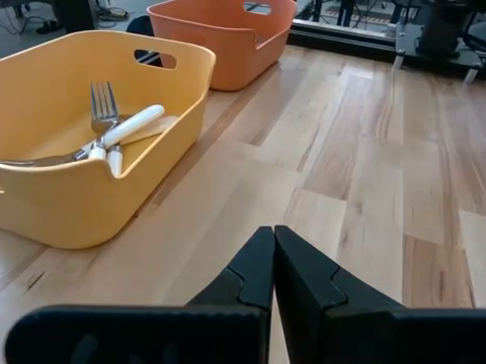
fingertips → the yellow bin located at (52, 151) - 26.2 centimeters
